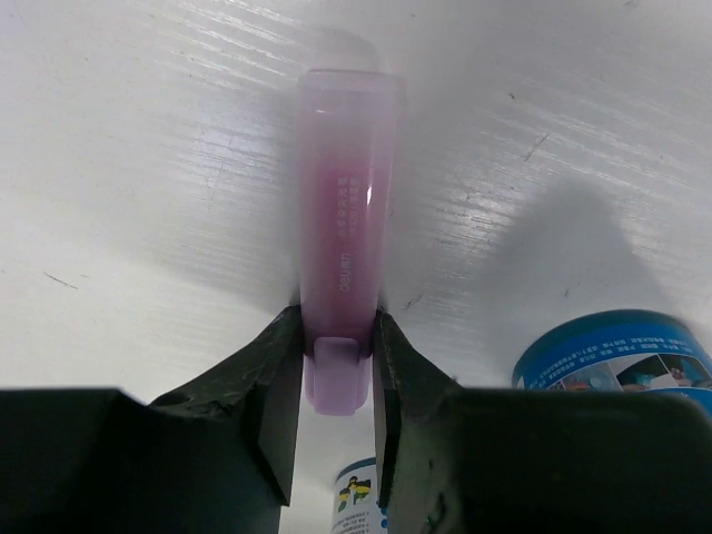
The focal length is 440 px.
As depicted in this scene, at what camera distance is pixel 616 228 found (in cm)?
12.5

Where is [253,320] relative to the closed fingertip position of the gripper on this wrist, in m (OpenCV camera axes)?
(-0.030, 0.001, 0.004)

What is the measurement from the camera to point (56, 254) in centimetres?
13.8

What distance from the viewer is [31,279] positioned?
0.475ft

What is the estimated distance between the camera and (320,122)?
0.332 feet

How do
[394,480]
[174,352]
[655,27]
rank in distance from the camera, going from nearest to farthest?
[394,480] < [655,27] < [174,352]

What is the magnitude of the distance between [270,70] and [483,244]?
75mm

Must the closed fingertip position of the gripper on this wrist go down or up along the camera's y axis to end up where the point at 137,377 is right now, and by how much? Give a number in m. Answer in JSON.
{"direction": "down", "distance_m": 0.027}

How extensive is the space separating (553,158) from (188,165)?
0.096 m

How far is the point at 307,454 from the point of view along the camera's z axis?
20.9 cm

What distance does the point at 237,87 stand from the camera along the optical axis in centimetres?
10.4

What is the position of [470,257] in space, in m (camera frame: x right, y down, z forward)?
(0.035, -0.004, 0.133)

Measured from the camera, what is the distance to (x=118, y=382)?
0.587 ft

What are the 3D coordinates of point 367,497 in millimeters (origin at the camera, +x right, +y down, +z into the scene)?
(5, 102, 196)

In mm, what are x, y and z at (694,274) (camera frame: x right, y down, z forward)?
(105, 1, 134)

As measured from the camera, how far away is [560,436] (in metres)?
0.032

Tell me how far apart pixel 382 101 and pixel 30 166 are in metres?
0.098

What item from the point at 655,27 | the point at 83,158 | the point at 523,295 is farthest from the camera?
the point at 523,295

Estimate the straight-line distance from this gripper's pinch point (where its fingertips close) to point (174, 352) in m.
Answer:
0.067

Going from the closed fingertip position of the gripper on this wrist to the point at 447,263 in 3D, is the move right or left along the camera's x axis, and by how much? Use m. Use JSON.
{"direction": "right", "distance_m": 0.034}

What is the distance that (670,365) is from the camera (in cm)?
13.1

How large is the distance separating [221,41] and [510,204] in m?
0.084

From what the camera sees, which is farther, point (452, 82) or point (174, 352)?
point (174, 352)

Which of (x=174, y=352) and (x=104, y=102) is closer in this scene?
(x=104, y=102)

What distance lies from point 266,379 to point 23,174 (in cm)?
9.6

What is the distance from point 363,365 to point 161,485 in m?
0.102
